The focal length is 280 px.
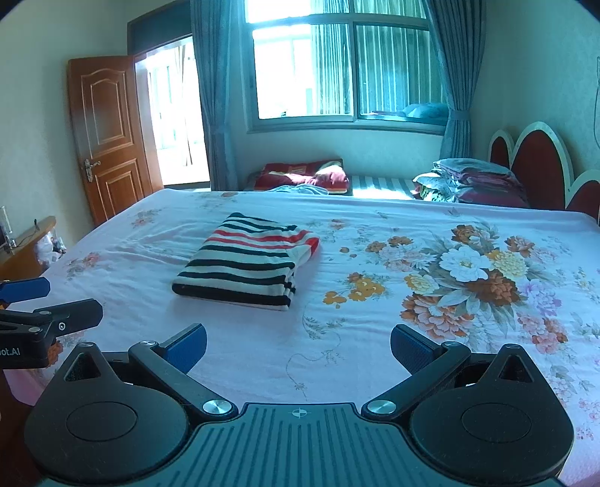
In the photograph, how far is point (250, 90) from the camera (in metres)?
2.046

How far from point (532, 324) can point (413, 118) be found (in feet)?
7.070

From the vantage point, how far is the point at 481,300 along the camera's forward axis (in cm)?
44.3

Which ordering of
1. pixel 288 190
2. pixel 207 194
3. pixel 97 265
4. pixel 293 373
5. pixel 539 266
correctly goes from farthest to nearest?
pixel 288 190 → pixel 207 194 → pixel 97 265 → pixel 539 266 → pixel 293 373

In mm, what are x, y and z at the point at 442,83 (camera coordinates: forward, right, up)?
(1650, 1114, 1361)

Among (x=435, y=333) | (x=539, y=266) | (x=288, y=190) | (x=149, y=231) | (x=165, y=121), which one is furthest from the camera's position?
(x=165, y=121)

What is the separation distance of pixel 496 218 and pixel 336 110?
1.813m

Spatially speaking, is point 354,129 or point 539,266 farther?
point 354,129

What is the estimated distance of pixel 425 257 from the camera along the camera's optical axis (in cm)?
58.5

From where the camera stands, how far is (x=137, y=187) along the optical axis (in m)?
2.419

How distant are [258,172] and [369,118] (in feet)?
3.425

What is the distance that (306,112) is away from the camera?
2197 mm

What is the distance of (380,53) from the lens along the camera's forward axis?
1.750 metres

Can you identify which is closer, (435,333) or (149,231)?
(435,333)

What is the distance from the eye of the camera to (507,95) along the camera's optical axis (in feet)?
4.745

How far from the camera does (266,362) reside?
37.6cm

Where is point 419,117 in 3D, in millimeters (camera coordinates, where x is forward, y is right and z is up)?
(2011, 1029, 1211)

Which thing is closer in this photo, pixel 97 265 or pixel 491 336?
pixel 491 336

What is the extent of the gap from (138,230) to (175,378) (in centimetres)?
82.5

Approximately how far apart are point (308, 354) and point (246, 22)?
2.610m

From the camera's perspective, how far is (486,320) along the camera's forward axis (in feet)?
1.305

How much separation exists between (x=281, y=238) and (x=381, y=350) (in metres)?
0.328

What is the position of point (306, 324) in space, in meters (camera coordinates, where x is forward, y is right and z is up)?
(0.439, 0.011, -0.104)
